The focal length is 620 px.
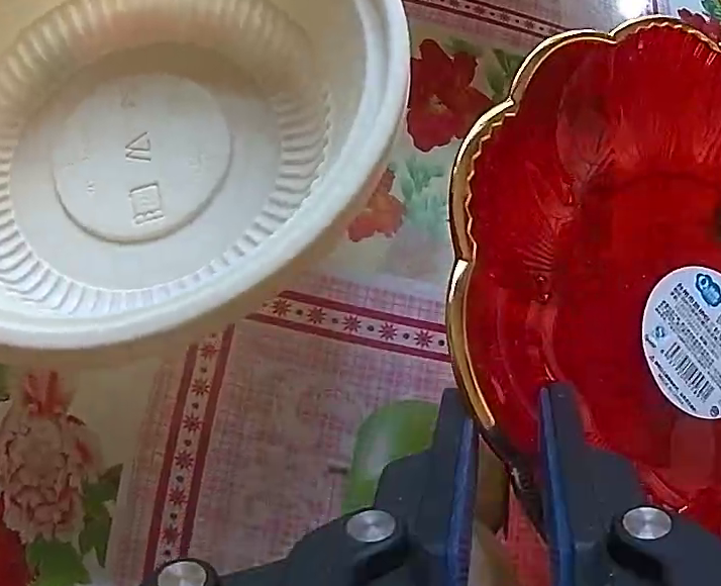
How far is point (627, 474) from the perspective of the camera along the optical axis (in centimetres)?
8.8

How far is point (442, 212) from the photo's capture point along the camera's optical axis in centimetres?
17.7

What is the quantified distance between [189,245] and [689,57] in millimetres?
146

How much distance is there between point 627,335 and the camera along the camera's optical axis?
0.147 meters

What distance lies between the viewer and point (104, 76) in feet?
0.585

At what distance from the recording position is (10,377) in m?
0.148

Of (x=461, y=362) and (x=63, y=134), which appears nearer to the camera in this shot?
(x=461, y=362)

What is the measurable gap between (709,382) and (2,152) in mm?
215

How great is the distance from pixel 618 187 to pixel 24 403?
0.168m

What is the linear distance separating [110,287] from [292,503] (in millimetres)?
73

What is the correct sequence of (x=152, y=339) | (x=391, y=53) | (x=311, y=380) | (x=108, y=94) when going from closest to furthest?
(x=152, y=339) → (x=391, y=53) → (x=311, y=380) → (x=108, y=94)

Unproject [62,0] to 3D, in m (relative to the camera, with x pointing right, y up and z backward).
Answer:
(-0.100, 0.087, -0.166)

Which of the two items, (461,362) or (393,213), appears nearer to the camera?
(461,362)

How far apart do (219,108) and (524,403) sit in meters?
0.122

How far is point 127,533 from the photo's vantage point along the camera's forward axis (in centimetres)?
13.8

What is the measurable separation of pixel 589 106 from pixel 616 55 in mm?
16

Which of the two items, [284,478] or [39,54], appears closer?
[284,478]

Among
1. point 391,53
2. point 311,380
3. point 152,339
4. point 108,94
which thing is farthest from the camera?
point 108,94

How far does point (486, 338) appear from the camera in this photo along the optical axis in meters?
0.125

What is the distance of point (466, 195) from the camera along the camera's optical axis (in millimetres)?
123

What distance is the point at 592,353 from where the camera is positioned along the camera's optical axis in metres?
0.143

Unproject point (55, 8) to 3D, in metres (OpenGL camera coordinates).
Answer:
(-0.102, 0.085, -0.166)

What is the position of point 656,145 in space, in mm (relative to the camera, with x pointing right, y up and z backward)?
(81, 41, -155)
